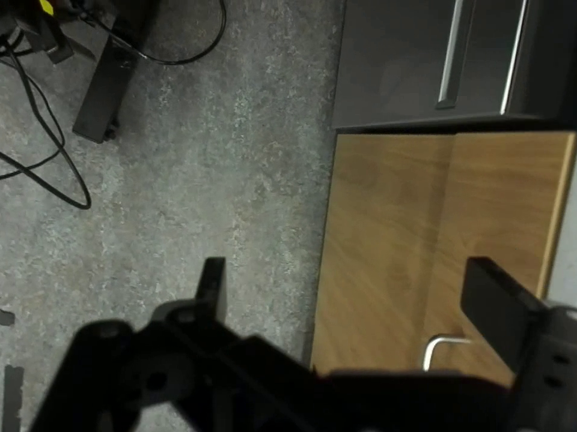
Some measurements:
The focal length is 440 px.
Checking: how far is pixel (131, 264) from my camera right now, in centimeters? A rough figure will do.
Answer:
108 centimeters
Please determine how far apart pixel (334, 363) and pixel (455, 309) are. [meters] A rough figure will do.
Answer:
0.48 meters
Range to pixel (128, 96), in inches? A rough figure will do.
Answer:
40 inches
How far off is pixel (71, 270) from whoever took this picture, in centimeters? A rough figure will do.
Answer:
106 centimeters
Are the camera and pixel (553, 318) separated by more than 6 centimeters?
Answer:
Yes
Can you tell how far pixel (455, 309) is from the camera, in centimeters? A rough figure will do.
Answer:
39 centimeters
